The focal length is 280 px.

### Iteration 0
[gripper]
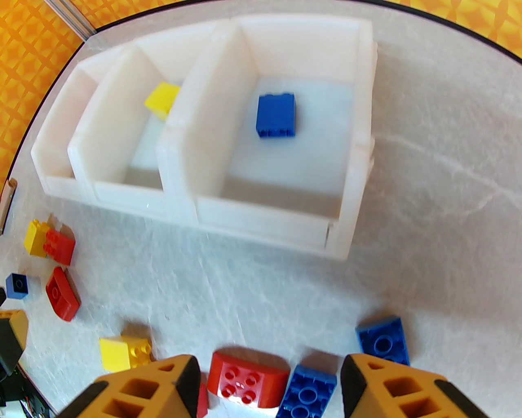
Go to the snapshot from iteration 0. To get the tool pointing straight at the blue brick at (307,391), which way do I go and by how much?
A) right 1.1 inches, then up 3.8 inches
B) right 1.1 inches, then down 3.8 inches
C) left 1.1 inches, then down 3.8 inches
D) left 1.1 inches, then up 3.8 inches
B

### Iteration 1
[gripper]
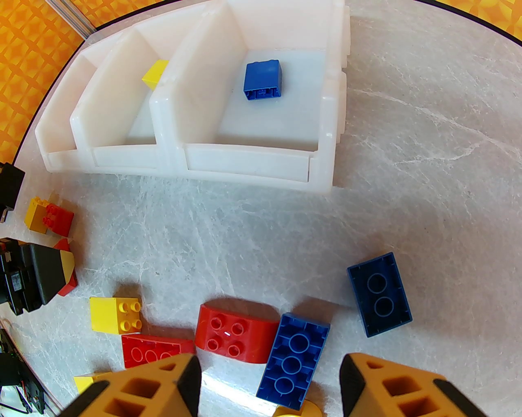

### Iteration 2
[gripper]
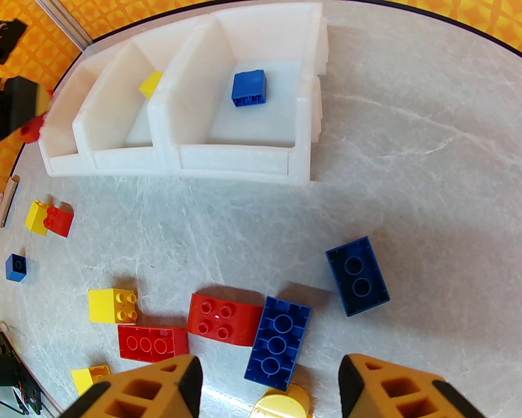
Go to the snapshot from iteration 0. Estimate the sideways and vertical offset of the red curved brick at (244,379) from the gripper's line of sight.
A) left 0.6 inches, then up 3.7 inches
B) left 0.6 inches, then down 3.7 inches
B
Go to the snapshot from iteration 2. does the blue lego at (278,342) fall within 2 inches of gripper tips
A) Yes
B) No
B

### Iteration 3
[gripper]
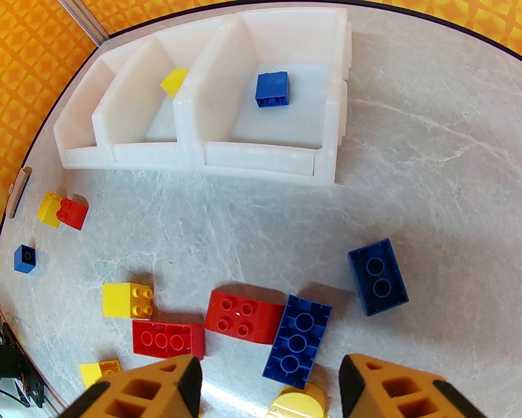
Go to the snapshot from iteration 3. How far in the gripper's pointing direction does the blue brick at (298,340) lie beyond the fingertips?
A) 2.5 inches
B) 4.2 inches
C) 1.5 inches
A
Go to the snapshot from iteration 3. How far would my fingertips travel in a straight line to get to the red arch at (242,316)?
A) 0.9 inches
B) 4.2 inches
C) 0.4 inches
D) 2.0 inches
B
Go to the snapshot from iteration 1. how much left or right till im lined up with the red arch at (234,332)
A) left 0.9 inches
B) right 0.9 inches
A
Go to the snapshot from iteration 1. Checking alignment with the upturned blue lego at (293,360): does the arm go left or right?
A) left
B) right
B
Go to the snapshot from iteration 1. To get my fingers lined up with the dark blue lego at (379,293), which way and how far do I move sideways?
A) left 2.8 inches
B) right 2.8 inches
B
